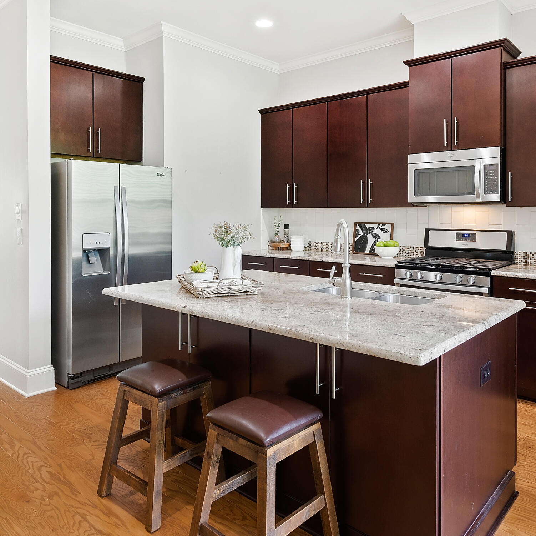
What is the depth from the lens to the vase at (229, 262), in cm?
271.5
